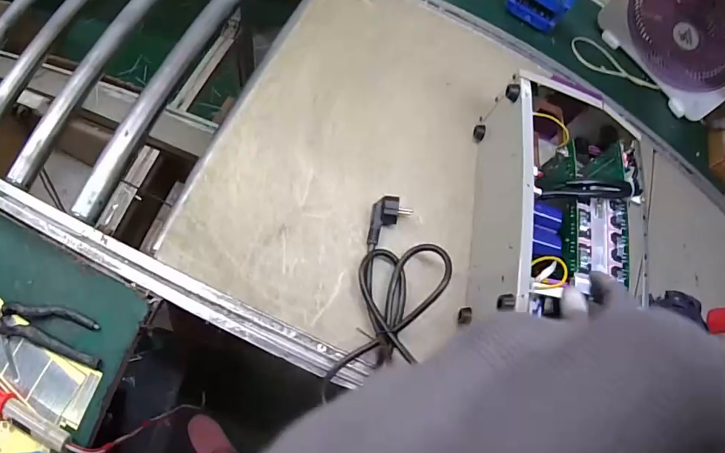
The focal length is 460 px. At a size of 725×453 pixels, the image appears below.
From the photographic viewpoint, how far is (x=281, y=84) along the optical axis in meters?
0.66

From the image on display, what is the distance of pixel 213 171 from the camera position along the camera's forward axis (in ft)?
2.02

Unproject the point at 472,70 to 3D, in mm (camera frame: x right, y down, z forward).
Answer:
(195, -273, 749)

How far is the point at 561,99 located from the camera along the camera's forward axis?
2.035ft

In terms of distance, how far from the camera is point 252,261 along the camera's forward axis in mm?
581

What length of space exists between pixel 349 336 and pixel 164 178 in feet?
1.82

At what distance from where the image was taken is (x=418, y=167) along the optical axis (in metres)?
0.67

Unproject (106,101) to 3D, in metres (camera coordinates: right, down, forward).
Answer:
(-0.555, -0.297, 0.874)

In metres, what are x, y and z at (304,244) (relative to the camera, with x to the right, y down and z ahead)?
(-0.077, 0.024, 0.601)

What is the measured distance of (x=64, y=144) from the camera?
3.802 ft

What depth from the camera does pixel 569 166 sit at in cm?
56.7

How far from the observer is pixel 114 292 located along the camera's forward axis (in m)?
0.52

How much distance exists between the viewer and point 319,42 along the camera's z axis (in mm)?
689
